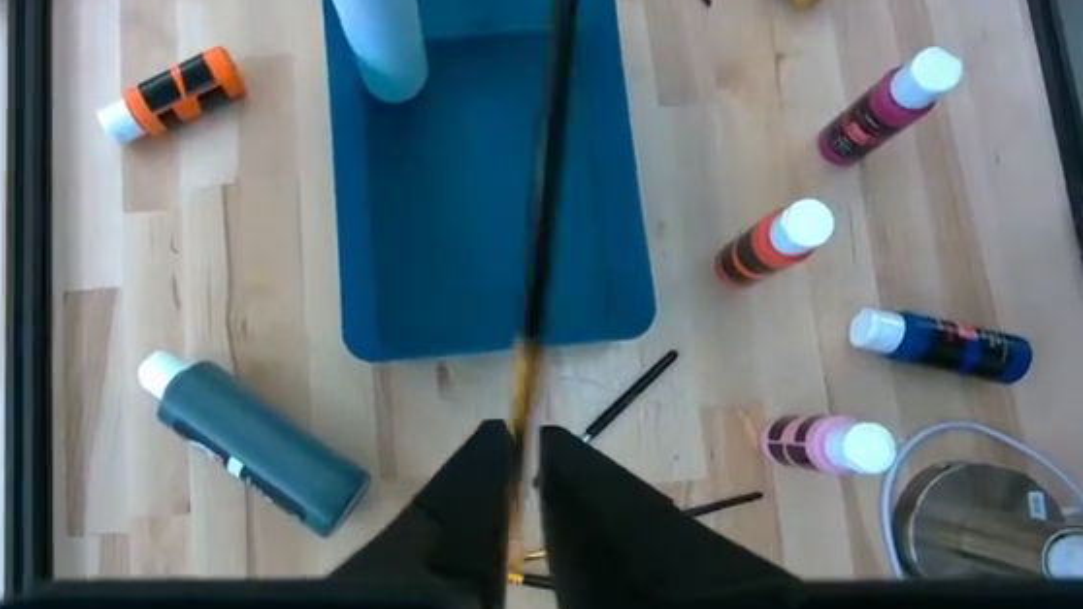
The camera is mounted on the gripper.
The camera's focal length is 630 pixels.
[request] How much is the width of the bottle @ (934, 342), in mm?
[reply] 30 mm
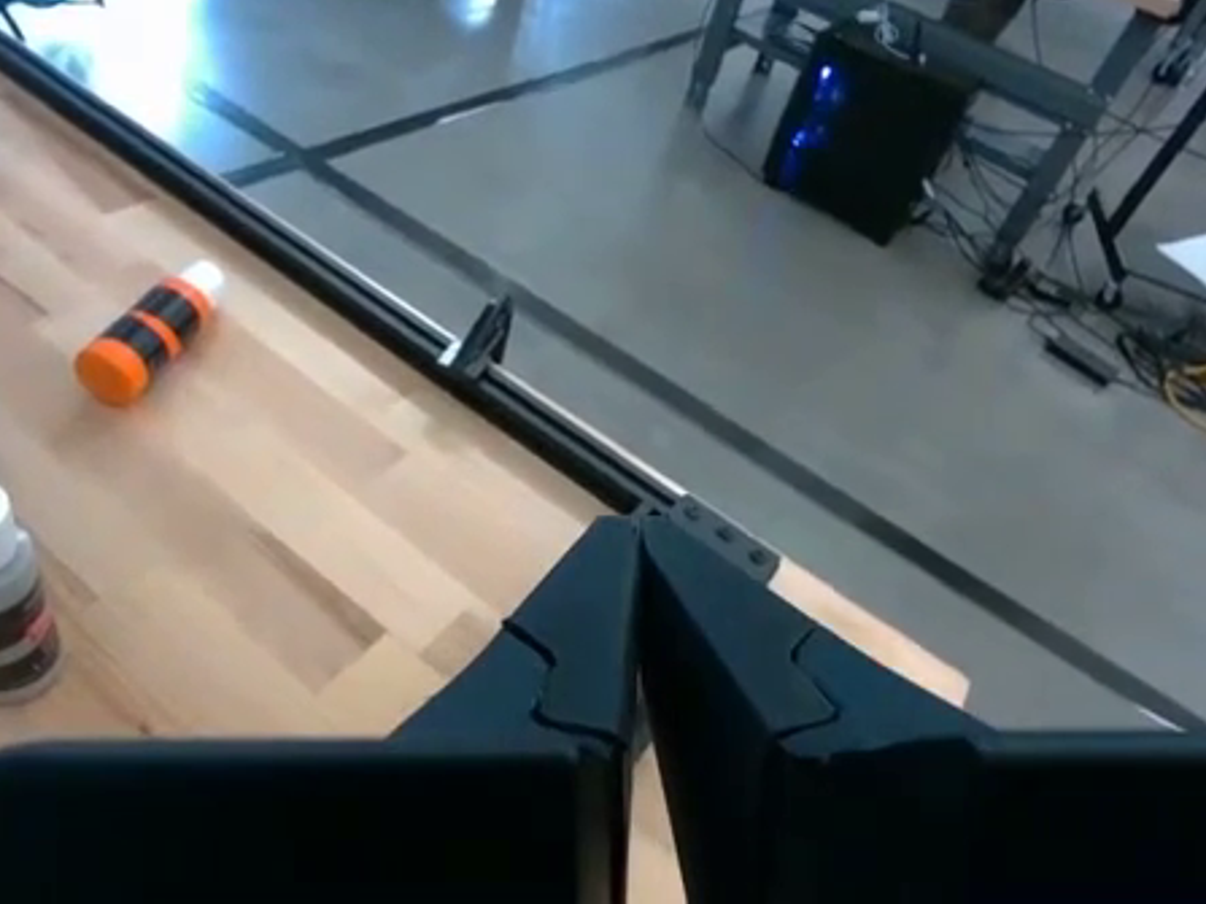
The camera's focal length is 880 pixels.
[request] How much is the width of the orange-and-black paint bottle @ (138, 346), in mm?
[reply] 32 mm
